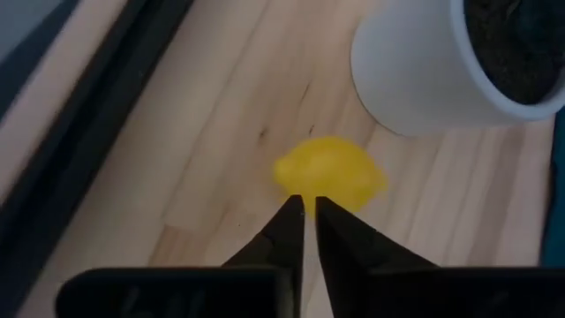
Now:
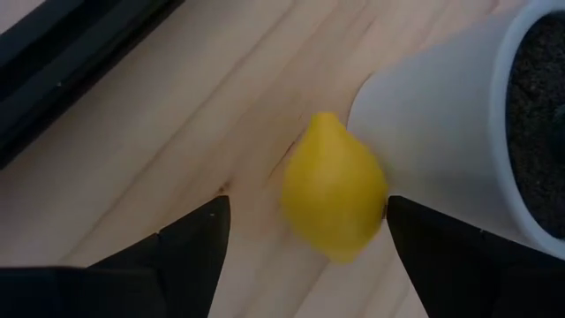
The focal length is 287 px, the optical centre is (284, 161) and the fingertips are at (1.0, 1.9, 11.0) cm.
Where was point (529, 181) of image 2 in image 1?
[498, 71]
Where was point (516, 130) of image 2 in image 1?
[479, 36]
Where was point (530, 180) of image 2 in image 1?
[498, 70]
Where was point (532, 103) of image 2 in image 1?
[488, 13]
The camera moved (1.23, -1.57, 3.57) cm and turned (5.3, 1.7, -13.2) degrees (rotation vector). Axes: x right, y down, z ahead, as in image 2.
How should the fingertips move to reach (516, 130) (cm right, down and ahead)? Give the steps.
Match in image 1: (479, 36)
Lens distortion: small
Corrected for the turn = (479, 36) rotated by (-5.3, -1.7, 13.2) degrees = (481, 112)
Disparity in x = 481 - 516 = -35 px
Pixels from centre = 481 - 284 = 197 px
Depth = (focal length * move right - pixels from centre * move ahead) / disparity = (287 * 1.23 - 197 * 3.57) / (-35) = (353.01 - 703.29) / (-35) = -350.28 / (-35) = 10.0 cm
Right of the camera = (x - centre x) * depth / focal length = (516 - 284) * 10.0 / 287 = 8.1 cm
Down from the camera = (y - centre y) * depth / focal length = (130 - 161) * 10.0 / 287 = -1.1 cm
From the fingertips = (right, down, depth) - fingertips = (8.1, -1.1, 10.0) - (1.0, 1.9, 11.0) = (7.1, -3.0, -1.0) cm
If I closed now, would that point be between the fingertips? no
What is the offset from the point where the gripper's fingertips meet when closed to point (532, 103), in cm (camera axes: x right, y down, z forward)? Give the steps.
Match in image 1: (488, 13)
Lens distortion: small
Corrected for the turn = (488, 13) rotated by (-5.3, -1.7, 13.2) degrees = (493, 94)
Disparity in x = 493 - 532 = -39 px
Pixels from centre = 493 - 284 = 209 px
Depth = (focal length * move right - pixels from centre * move ahead) / disparity = (287 * 1.23 - 209 * 3.57) / (-39) = (353.01 - 746.13) / (-39) = -393.12 / (-39) = 10.1 cm
Right of the camera: about 8.9 cm
Down from the camera: about -2.1 cm
From the fingertips = (right, down, depth) - fingertips = (8.9, -2.1, 10.1) - (1.0, 1.9, 11.0) = (7.9, -4.0, -0.9) cm
If I closed now, would that point be between the fingertips? no
